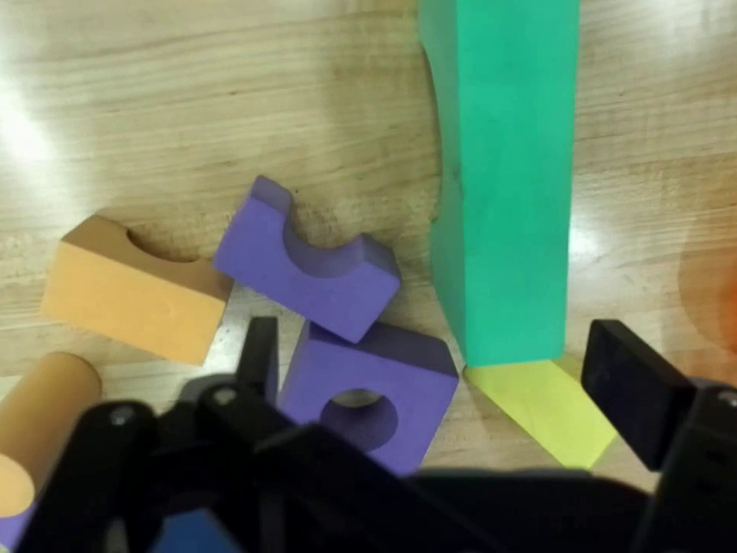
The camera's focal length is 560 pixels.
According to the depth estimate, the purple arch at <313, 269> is 25.1 cm from the camera.
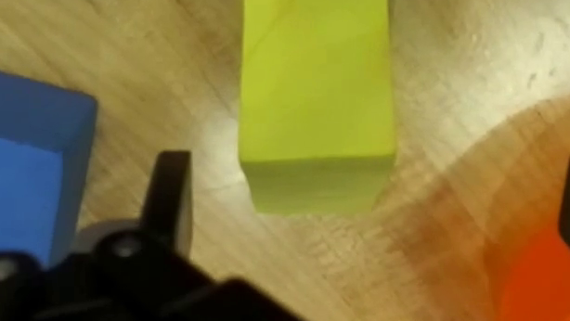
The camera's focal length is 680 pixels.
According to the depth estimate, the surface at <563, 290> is 19.7 cm from the camera.
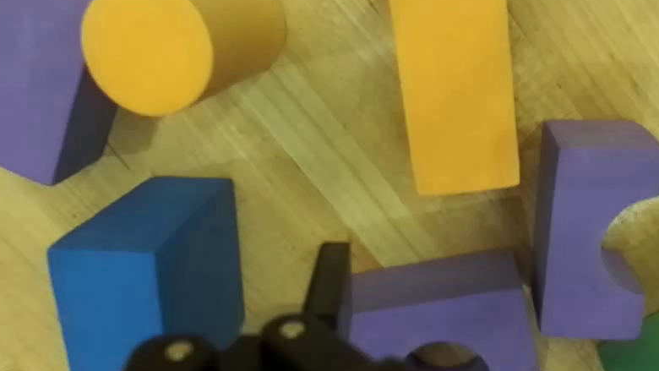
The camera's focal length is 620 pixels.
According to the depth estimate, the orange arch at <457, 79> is 20.4 cm from the camera.
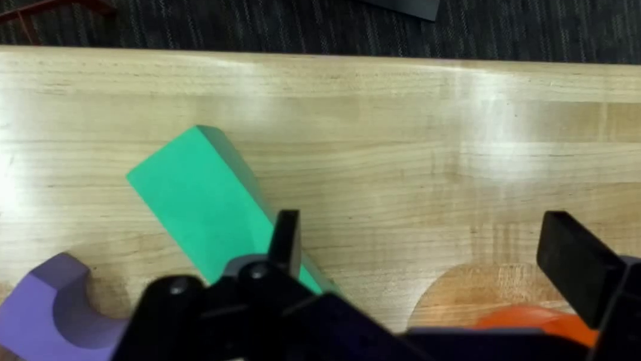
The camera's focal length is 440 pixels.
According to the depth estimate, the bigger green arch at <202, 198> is 18.5 cm from the camera.
